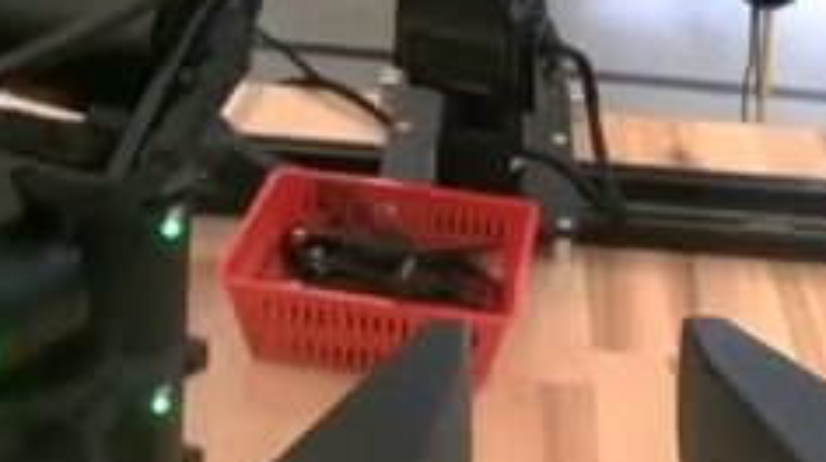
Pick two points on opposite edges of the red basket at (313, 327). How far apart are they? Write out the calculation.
Physical span: about 15.1 cm
Edge pixels: (227, 255), (518, 297)
Span in pixels = sqrt((518 - 227)^2 + (297 - 255)^2) = 294 px
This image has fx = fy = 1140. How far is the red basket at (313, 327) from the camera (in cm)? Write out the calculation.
Depth = focal length * physical span / span in pixels = 1140 * 15.1 / 294 = 58.6 cm
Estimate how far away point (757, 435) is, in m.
0.083
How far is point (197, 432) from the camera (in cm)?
54.1
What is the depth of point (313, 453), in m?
0.075
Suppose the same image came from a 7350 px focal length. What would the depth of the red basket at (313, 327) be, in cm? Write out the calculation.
Depth = focal length * physical span / span in pixels = 7350 * 15.1 / 294 = 377.5 cm
